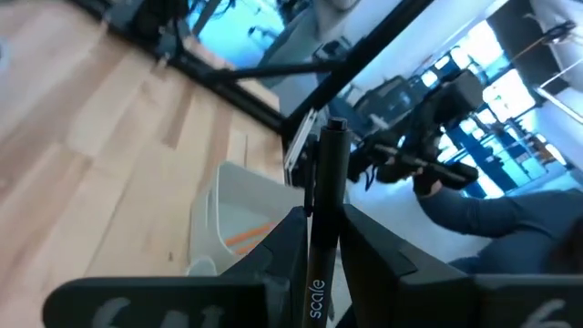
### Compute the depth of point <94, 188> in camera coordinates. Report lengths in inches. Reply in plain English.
The z-distance from the camera to point <94, 188> is 13.7 in.

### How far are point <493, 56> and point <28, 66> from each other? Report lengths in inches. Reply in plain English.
Point <493, 56> and point <28, 66> are 180.7 in apart.

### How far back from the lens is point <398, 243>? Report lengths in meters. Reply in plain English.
Relative to the camera, point <398, 243> sits at a depth of 0.073 m.

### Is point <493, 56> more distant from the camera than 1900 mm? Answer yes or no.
yes

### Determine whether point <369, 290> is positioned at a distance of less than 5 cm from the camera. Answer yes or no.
no

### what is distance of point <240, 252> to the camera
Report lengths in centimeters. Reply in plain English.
Point <240, 252> is at a depth of 43.8 cm.

